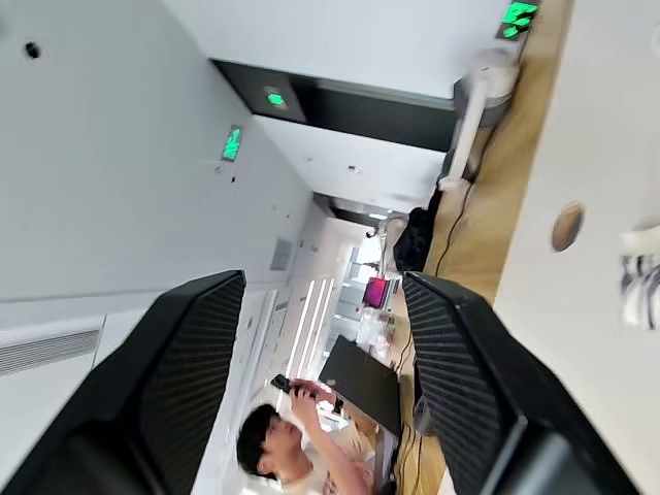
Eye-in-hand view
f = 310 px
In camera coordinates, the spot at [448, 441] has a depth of 0.074 m.
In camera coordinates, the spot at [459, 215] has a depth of 0.768 m.
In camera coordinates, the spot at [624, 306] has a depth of 0.204 m.
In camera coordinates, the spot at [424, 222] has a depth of 1.200 m.
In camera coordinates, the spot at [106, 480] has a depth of 0.052 m.
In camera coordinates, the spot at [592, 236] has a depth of 0.258 m.
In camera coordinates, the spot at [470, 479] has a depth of 0.063 m.
